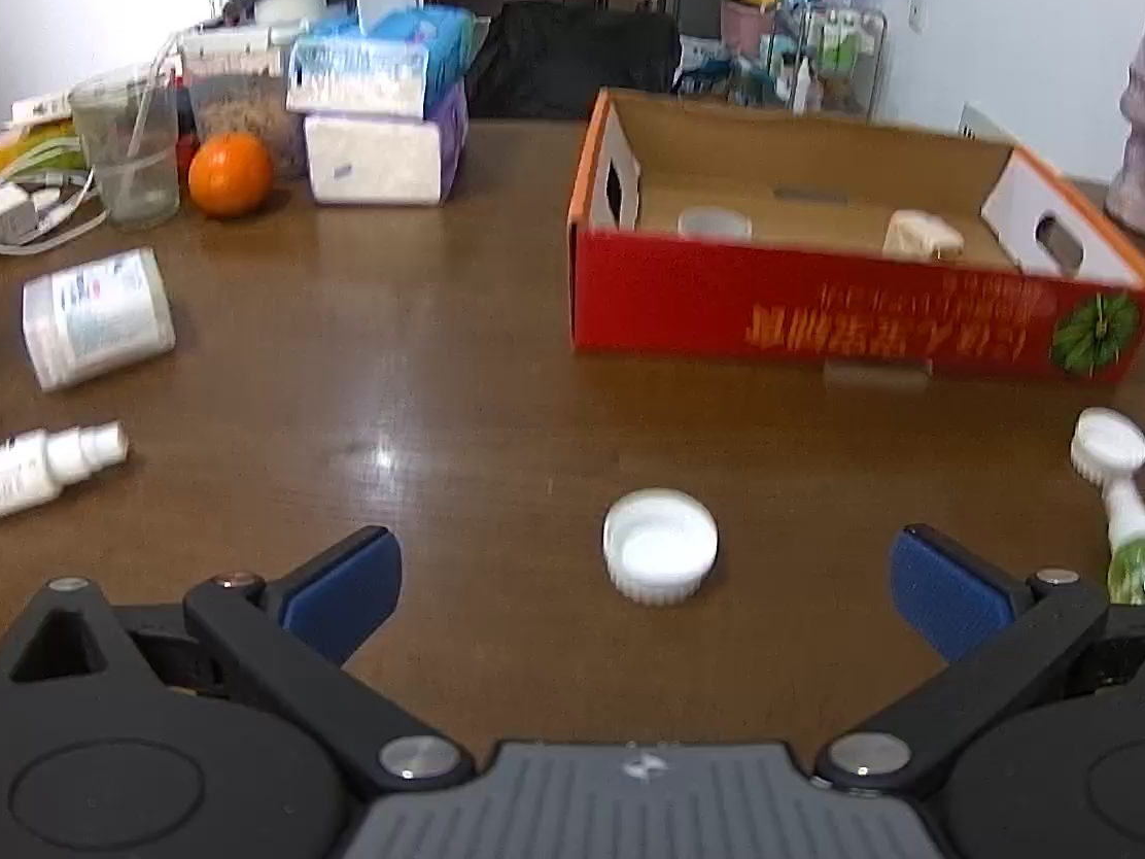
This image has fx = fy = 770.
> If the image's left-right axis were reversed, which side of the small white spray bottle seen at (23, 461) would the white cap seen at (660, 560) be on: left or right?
Left.
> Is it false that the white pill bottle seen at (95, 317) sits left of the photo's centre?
No.
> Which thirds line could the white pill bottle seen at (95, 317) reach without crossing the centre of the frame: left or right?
Left.
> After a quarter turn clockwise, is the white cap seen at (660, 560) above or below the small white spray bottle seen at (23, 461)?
Below.
